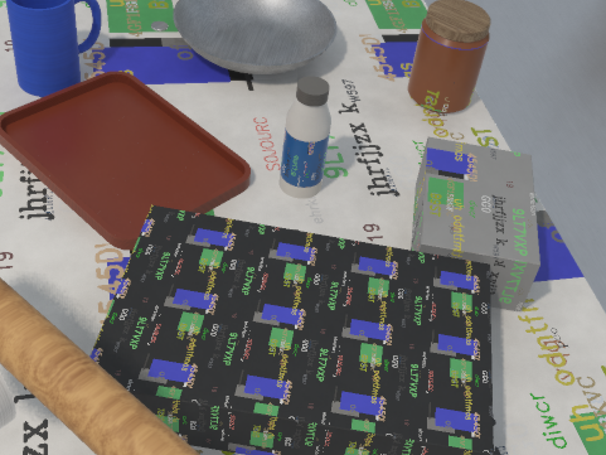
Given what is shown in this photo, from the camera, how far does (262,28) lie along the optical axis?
107.6cm

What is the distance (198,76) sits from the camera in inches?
39.20

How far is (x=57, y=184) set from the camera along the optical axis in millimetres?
823

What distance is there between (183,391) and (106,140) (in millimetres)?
359

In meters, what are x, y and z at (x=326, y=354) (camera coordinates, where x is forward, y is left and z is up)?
(0.658, -0.018, -0.097)

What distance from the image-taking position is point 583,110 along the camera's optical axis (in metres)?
2.717

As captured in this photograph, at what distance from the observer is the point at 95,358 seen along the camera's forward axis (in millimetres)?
635

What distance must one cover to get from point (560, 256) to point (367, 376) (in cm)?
29.6

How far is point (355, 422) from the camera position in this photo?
2.025ft

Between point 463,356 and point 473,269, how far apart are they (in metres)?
0.097

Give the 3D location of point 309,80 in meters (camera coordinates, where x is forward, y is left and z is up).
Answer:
(0.801, -0.006, 0.137)

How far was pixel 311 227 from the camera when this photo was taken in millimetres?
837

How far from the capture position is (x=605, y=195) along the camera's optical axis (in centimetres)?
242.0

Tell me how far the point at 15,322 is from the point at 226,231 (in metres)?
0.399

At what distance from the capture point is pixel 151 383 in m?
0.624

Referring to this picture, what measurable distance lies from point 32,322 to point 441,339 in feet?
1.310

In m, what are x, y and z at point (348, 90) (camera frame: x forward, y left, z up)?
(1.008, -0.053, 0.161)

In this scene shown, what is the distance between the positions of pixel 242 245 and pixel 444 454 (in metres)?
0.241
